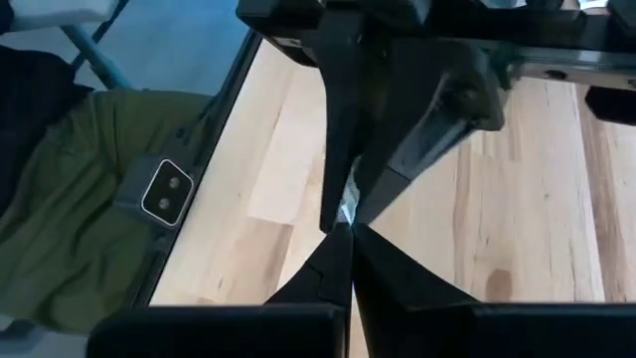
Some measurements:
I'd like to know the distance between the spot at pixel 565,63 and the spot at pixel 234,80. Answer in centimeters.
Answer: The distance is about 30.8 cm.
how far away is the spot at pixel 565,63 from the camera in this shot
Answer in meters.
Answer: It's about 0.096 m away.
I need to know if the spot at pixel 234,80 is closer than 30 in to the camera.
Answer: yes
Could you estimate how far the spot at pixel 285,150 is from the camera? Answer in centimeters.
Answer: The depth is 29.6 cm.
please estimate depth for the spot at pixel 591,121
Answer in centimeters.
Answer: 27.3 cm, roughly.
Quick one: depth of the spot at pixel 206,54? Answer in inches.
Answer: Depth: 61.8 in.
